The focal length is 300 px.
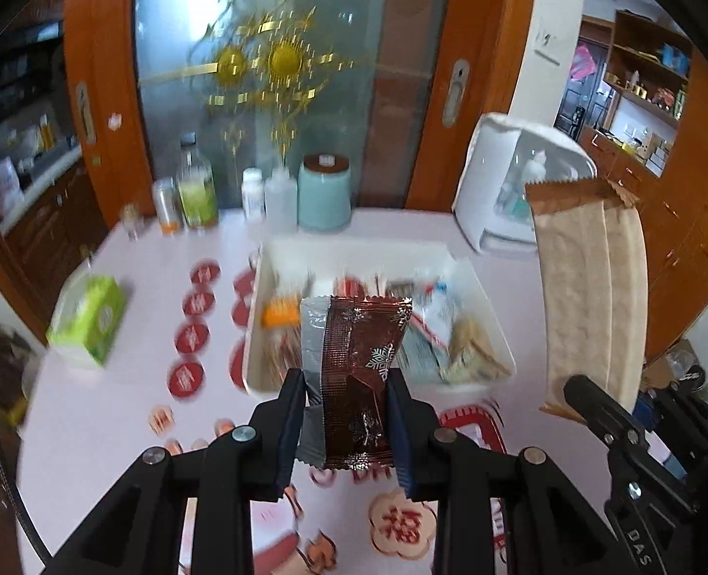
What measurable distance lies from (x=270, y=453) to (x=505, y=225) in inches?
23.12

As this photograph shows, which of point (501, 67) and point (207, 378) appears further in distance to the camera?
point (501, 67)

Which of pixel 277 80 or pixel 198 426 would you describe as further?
pixel 277 80

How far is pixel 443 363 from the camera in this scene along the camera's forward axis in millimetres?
388

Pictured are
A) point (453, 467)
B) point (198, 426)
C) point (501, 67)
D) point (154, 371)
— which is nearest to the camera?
point (453, 467)

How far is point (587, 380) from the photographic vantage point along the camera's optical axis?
0.117m

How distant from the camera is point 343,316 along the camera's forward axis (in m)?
0.117

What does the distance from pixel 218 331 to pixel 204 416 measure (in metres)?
0.131

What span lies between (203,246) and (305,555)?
53.3 cm

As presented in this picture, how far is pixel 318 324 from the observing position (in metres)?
0.117

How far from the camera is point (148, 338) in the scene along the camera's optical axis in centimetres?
37.5

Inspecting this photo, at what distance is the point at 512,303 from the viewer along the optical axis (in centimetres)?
52.6

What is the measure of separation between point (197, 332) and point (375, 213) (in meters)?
0.454

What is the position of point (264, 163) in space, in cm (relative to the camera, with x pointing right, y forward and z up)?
(-18.9, 59.4, 26.8)

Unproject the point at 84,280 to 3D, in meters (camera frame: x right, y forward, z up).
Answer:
(-0.411, 0.326, 0.017)

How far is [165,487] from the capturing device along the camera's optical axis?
51 mm

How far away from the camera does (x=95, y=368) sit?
31.8 centimetres

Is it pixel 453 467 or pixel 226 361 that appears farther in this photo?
pixel 226 361

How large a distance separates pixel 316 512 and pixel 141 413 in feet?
0.829

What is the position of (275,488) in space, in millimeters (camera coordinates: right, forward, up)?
(-19, 61, -49)

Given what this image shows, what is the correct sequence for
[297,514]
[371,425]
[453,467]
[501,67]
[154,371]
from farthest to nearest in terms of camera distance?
[501,67] → [154,371] → [297,514] → [371,425] → [453,467]

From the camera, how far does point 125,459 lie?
24.8cm

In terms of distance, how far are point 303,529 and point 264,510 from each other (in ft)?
0.155
